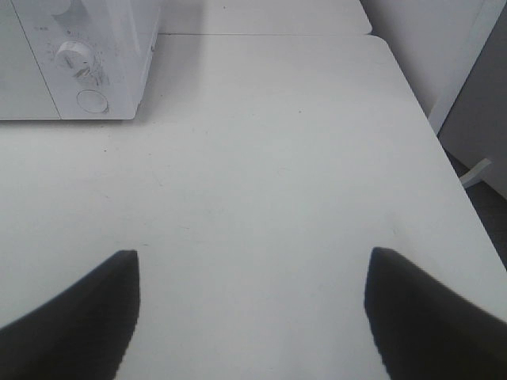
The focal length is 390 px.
best vertical move in the frame to get away from the power knob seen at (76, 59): down
In the image, the sideways direction toward the round button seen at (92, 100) for the gripper is left.
Horizontal direction the power knob must be moved in the image to align with the gripper: right.
